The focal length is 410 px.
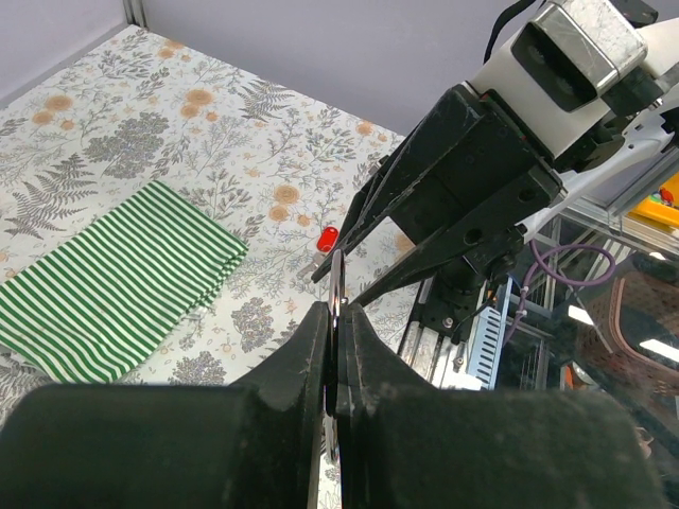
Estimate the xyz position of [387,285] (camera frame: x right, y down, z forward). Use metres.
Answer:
(0.025, 0.014, 0.224)

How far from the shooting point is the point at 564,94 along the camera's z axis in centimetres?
17.5

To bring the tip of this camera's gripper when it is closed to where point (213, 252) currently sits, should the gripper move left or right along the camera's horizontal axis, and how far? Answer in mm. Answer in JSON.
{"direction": "left", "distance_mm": 168}

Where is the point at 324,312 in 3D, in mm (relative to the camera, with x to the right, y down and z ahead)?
(-6, 16, 127)

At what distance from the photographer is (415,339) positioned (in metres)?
0.56

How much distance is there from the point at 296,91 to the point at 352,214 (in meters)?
0.67

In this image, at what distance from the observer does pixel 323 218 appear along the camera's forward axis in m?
0.64

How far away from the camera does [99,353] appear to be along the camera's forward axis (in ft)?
1.49

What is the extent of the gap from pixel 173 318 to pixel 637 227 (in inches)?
31.81

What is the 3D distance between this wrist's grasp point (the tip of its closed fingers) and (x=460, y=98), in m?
0.12

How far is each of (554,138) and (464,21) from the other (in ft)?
1.85

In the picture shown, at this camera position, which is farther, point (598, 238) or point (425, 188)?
point (598, 238)

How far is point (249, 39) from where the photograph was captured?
796 mm

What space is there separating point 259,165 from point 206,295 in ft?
0.82

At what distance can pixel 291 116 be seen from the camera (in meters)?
0.75

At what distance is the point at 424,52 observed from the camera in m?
0.70

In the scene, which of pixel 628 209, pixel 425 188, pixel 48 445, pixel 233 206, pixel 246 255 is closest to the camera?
pixel 48 445

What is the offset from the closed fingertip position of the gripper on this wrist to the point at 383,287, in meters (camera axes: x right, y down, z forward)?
(0.026, -0.004, 0.075)

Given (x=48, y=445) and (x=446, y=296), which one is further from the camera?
(x=446, y=296)

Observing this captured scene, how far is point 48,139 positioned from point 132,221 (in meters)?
0.22

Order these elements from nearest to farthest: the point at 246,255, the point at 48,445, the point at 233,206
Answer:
1. the point at 48,445
2. the point at 246,255
3. the point at 233,206

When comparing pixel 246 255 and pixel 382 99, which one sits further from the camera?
pixel 382 99

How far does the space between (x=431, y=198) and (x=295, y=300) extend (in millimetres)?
345

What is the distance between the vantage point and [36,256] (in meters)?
0.52

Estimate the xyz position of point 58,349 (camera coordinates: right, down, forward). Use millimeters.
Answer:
(-303, 96, 437)

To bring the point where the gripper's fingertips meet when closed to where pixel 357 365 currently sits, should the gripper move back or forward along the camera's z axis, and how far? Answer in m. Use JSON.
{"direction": "back", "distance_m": 0.062}

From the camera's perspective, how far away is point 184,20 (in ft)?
2.67
